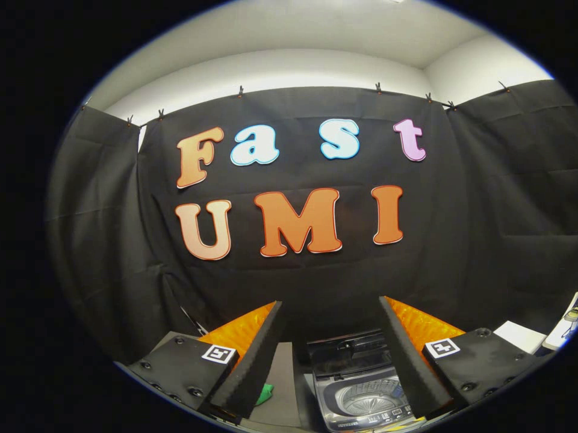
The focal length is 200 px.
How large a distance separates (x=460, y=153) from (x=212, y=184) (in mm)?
1484

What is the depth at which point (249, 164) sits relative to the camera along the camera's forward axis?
3.123 feet

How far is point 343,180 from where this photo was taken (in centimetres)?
90.5

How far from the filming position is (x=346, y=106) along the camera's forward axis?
0.917 m

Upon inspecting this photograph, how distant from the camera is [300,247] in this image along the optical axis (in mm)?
926

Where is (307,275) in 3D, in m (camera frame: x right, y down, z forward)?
(0.082, 0.335, 0.930)

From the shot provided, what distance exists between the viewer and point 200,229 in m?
0.985

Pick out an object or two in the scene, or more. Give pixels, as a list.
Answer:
- cable (577, 310)
- small top-loading washing machine (360, 391)

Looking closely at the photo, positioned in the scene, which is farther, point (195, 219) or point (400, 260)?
point (195, 219)

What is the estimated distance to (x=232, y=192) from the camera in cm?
95.6

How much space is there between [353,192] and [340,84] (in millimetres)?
851

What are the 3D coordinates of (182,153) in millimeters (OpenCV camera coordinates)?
(-637, -411, 966)

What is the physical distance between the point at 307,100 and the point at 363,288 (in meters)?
1.223

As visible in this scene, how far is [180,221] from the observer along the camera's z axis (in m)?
0.993

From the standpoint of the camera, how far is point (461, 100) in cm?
78.2

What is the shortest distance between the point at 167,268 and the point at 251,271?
57.8cm

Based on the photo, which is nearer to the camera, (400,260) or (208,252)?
(400,260)
